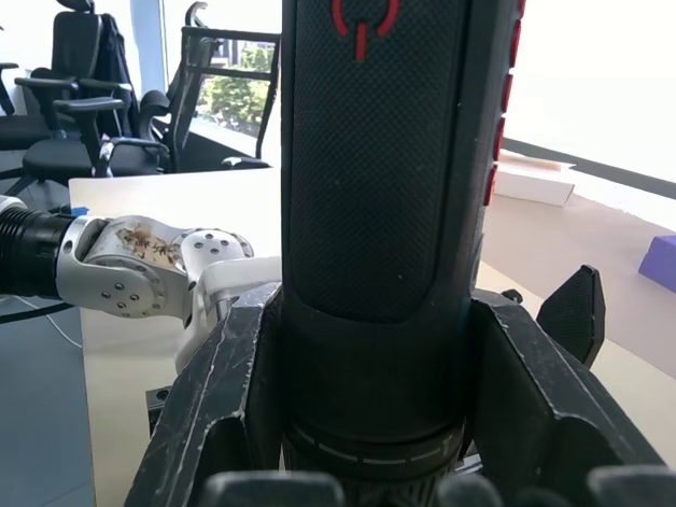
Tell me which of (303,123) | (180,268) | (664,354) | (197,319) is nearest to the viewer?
(303,123)

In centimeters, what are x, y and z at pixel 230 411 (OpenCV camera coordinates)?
(-1.4, 2.1, 5.7)

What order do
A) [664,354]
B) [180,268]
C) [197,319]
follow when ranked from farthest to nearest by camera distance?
[664,354] > [180,268] > [197,319]

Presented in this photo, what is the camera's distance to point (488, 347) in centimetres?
7.4

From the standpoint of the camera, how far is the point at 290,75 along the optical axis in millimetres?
62

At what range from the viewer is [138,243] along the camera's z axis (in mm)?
271

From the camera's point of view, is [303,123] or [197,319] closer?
[303,123]

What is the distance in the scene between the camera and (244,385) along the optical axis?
0.06 meters

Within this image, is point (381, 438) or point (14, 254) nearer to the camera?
point (381, 438)

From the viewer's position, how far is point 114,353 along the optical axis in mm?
288

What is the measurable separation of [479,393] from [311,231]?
0.04 m

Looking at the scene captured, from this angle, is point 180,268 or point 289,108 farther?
point 180,268

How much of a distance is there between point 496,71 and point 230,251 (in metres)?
0.23

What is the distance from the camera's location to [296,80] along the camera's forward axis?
61 millimetres

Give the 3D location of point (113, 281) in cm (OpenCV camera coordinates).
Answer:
(-14.0, 1.7, 26.2)

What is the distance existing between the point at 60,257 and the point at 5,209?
2.11 inches

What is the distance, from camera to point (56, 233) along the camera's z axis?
0.27 m

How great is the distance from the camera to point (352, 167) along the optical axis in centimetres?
6.1

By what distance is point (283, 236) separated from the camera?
6.9 cm

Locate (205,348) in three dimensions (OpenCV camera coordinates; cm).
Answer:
(-2.2, 1.6, 7.0)

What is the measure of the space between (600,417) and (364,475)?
0.131 ft
